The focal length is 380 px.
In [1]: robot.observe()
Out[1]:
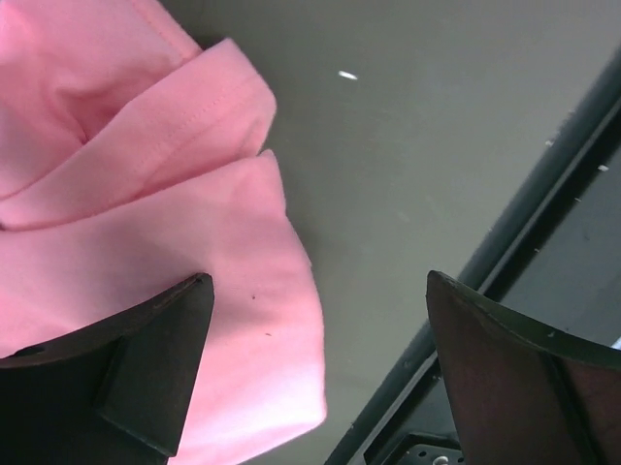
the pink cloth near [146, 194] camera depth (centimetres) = 14
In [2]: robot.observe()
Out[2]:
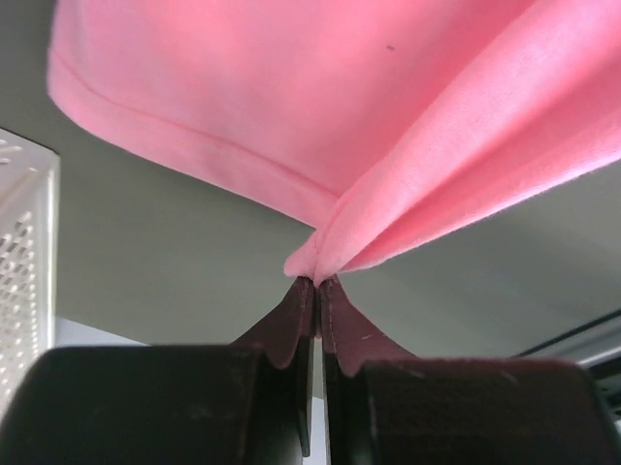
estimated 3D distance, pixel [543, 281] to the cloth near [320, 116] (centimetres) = 16
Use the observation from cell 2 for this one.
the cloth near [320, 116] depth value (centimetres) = 15
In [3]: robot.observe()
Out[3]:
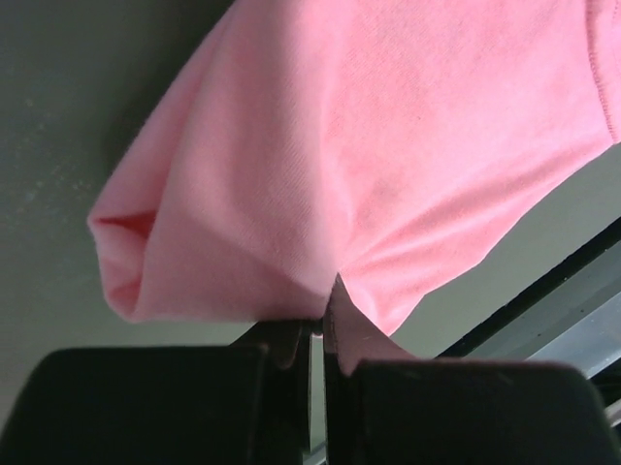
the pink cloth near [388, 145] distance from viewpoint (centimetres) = 12
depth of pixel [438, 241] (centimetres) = 16
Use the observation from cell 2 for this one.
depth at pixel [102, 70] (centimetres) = 14
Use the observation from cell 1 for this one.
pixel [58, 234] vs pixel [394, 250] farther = pixel [394, 250]
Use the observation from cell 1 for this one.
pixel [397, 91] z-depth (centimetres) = 18
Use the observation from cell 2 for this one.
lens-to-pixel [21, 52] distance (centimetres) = 14
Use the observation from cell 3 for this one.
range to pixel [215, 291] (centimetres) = 11
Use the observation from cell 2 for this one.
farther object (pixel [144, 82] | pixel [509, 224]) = pixel [509, 224]
